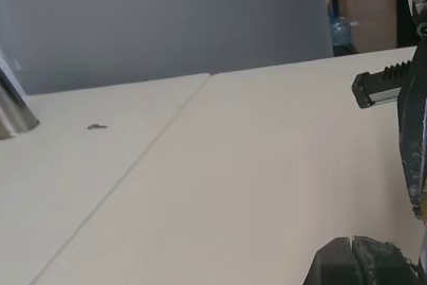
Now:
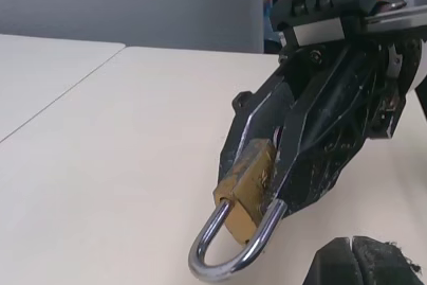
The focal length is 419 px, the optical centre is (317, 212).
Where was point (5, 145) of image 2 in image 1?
[122, 185]
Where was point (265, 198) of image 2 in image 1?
moved
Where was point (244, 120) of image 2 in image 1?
moved
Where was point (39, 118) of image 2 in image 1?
[146, 155]
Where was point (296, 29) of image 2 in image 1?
moved
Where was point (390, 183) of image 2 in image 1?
out of view
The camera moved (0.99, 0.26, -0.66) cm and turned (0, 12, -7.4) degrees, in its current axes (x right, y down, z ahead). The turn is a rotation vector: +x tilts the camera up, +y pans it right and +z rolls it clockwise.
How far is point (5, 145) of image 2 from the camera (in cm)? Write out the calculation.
Same point in image 1: (122, 185)
Lens distortion: too large to triangulate
Estimated depth ≈ 32.1 cm
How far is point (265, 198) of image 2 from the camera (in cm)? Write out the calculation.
Same point in image 1: it moved, so can't triangulate
Estimated depth ≈ 10.6 cm
